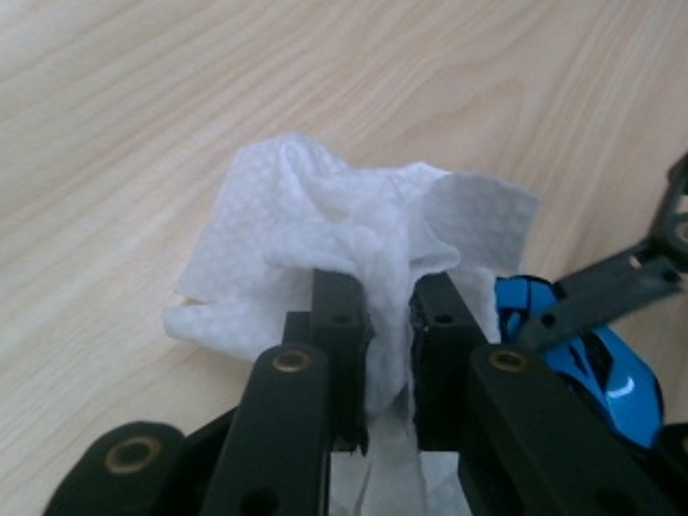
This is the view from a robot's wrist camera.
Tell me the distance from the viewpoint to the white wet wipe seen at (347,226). 9.4cm
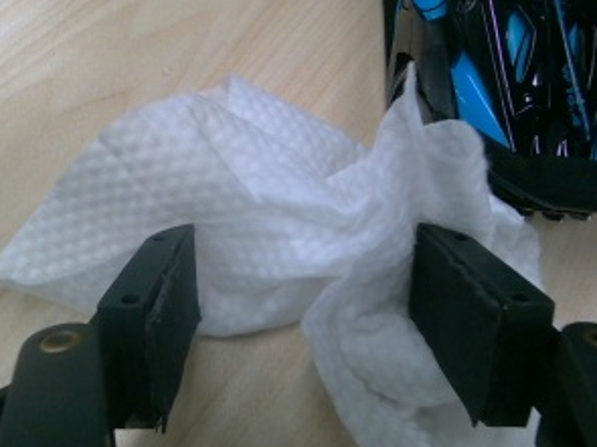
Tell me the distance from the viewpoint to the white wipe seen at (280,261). 8.9cm
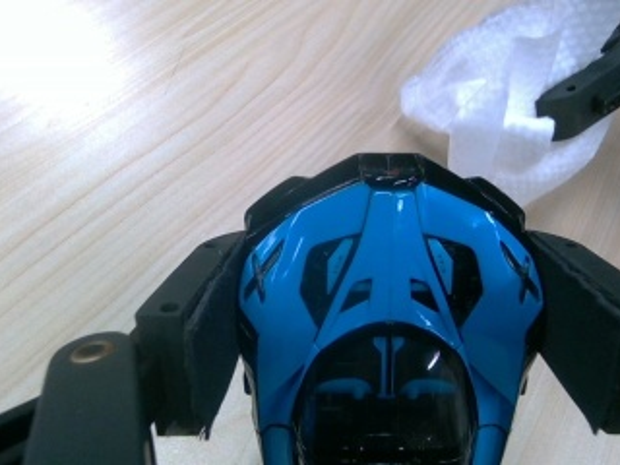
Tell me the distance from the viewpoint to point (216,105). 25.2cm
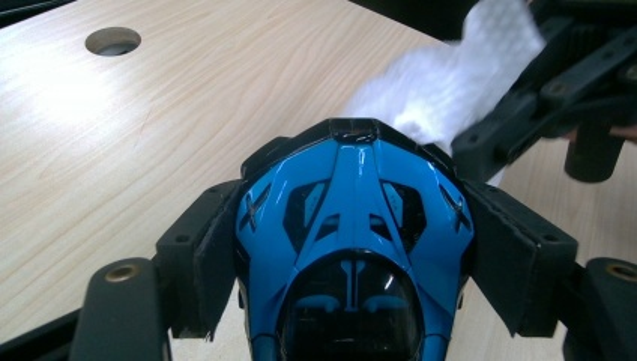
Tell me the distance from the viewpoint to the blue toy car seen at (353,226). 7.6cm
